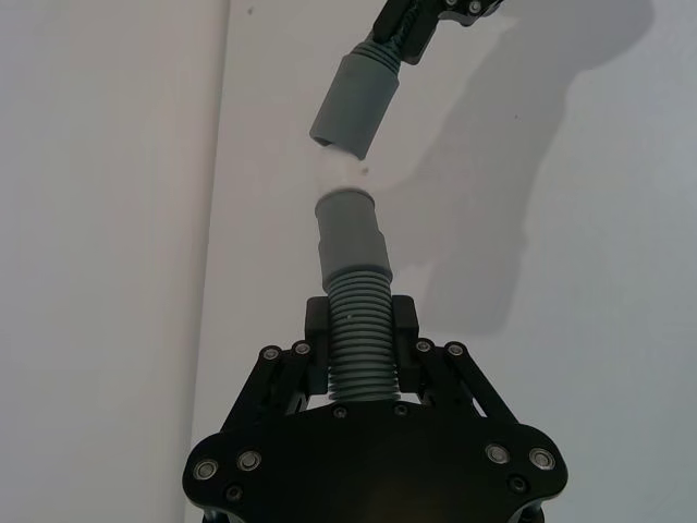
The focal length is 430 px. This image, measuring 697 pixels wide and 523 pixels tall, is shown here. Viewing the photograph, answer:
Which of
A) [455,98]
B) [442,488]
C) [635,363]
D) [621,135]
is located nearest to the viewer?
[442,488]

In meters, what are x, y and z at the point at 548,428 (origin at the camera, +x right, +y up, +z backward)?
(0.107, -0.088, -0.227)

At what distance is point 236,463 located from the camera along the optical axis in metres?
0.10

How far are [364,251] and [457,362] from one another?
0.05 m

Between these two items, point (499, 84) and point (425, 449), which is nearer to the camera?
point (425, 449)

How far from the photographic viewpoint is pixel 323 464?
101 mm

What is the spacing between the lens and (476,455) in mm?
104

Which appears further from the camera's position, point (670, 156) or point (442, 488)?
point (670, 156)

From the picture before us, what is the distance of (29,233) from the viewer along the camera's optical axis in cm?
27.5

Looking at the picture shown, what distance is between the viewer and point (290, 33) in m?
0.44

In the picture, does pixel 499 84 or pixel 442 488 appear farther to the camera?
pixel 499 84

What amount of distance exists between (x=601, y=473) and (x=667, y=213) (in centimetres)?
15.3

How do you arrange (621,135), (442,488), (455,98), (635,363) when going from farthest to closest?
(455,98) > (621,135) > (635,363) > (442,488)

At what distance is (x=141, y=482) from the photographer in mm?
300

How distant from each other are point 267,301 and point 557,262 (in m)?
0.20

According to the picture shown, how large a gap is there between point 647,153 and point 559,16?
0.459ft

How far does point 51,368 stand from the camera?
0.27 meters

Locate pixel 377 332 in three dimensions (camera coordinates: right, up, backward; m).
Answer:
(0.011, -0.024, -0.151)

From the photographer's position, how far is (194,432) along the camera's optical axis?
30.5 centimetres

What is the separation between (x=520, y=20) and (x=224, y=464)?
382mm

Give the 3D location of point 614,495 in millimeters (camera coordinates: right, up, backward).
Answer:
(130, -113, -206)

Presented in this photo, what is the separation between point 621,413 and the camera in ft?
0.72

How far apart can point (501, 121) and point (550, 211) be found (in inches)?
3.25
